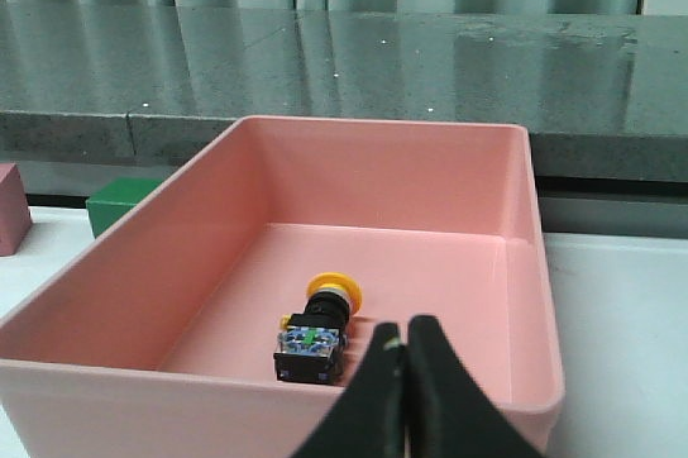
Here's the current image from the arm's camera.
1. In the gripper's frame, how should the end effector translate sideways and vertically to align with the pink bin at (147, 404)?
10.3 centimeters to the left and 9.1 centimeters down
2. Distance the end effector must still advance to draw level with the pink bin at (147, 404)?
roughly 10.3 centimeters
